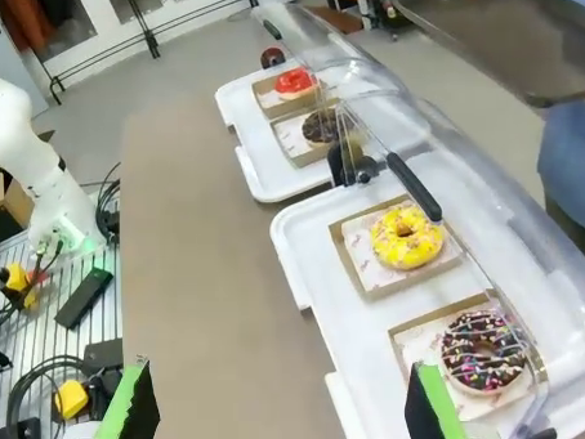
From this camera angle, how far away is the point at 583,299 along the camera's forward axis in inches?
13.02

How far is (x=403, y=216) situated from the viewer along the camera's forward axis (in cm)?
60.2

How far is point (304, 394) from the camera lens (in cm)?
50.0

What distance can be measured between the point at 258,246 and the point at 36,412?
53.1 cm

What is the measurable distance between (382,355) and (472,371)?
113mm

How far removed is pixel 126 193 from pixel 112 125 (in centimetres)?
247.6

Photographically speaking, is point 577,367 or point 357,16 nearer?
point 577,367

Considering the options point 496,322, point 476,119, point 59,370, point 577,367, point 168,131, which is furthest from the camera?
point 476,119

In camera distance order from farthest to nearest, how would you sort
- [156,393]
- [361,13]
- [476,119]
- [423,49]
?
[361,13] → [423,49] → [476,119] → [156,393]

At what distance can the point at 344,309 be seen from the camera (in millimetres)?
563

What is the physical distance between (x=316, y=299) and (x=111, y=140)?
2709 millimetres

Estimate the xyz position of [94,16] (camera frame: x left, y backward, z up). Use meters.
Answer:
(1.720, -3.623, 1.832)

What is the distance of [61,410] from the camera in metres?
0.694

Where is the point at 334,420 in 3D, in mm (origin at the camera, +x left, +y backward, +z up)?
(-47, -469, -215)

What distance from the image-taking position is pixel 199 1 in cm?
381.3

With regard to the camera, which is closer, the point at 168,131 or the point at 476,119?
the point at 168,131

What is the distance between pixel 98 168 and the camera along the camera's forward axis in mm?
2725

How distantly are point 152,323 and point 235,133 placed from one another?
442 mm

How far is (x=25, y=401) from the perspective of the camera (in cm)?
74.7

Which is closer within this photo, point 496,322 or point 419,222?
point 496,322

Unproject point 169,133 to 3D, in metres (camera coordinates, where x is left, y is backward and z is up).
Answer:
(0.272, -1.006, 0.195)

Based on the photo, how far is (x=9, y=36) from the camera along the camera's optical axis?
3.340 m

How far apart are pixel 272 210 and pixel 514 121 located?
1812 millimetres
